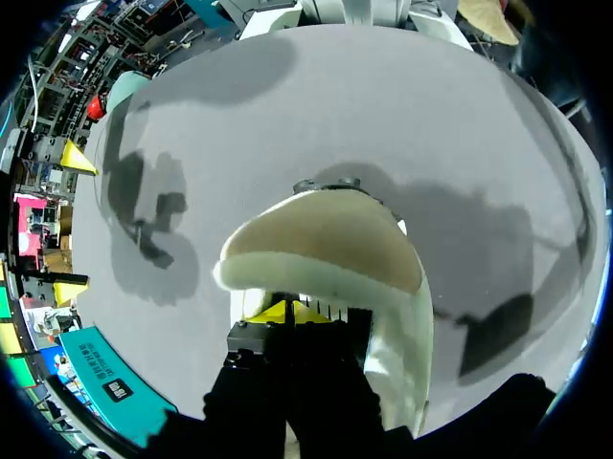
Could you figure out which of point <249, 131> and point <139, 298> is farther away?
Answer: point <139, 298>
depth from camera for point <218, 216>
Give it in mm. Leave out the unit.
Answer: 179
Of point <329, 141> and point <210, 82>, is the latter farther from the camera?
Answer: yes
